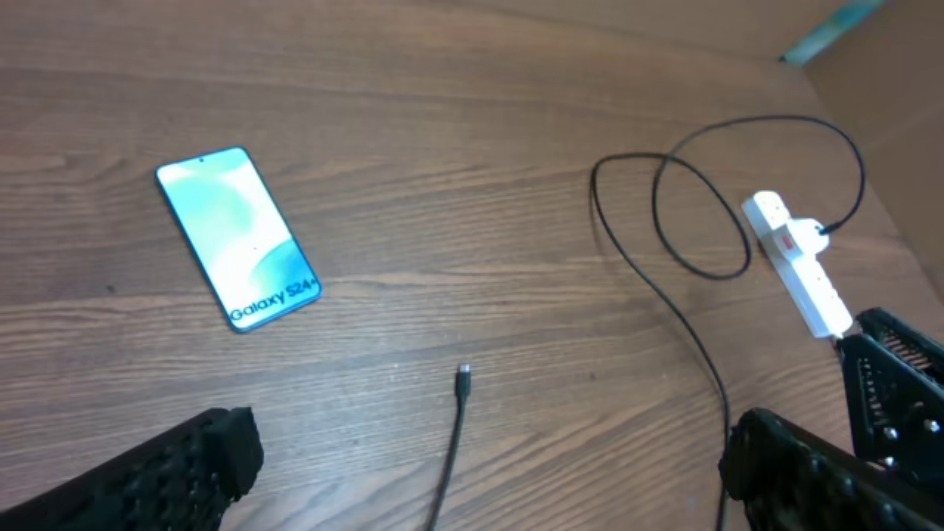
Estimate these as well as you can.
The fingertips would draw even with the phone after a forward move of 11.3 inches.
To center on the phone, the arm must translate left.
